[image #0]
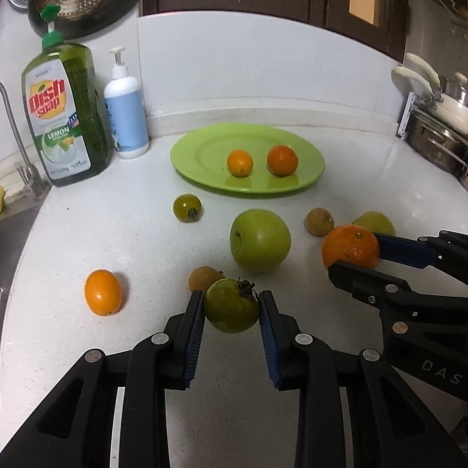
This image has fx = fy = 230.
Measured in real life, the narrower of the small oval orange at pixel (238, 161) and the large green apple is the small oval orange.
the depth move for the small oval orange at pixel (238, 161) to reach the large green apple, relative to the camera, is closer
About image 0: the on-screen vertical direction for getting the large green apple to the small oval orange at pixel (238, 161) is up
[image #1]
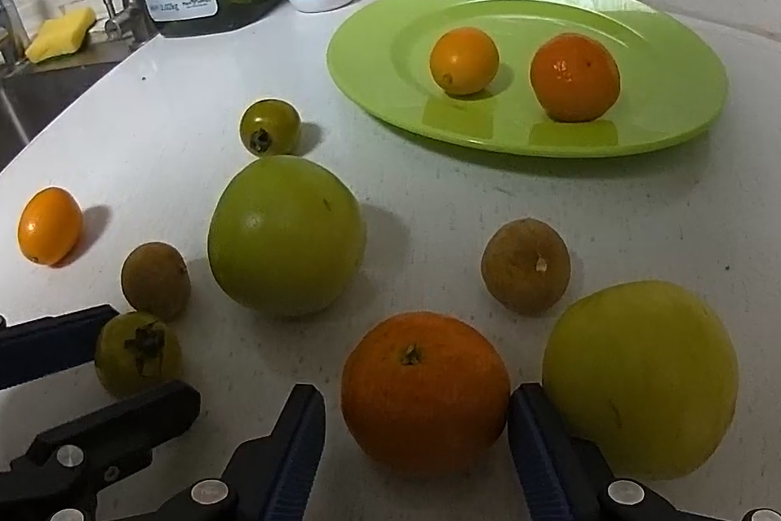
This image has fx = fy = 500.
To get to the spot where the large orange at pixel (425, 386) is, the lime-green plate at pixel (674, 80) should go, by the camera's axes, 14 cm left, 12 cm down and 12 cm back.
